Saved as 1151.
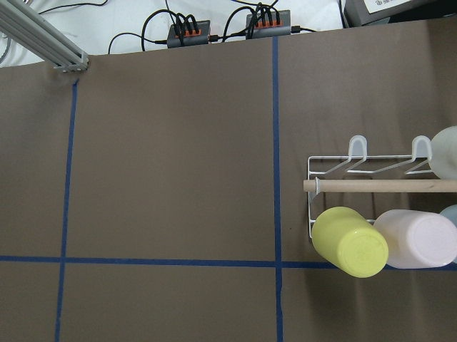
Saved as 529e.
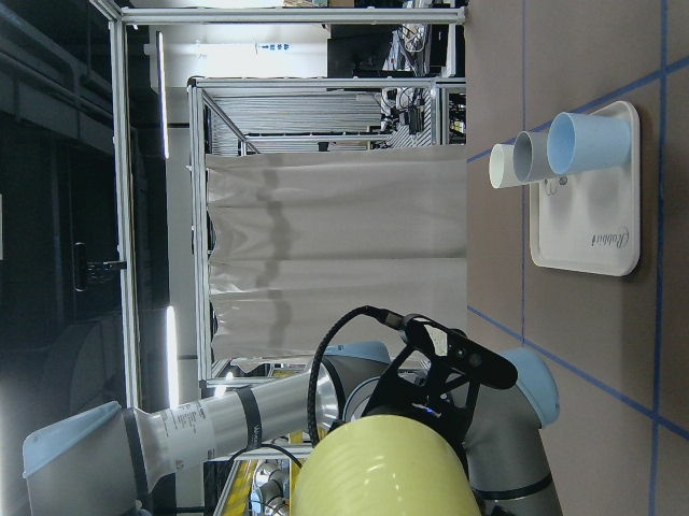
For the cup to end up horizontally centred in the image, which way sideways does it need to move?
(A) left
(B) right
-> A
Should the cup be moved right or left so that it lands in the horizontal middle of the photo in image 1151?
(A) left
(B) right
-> A
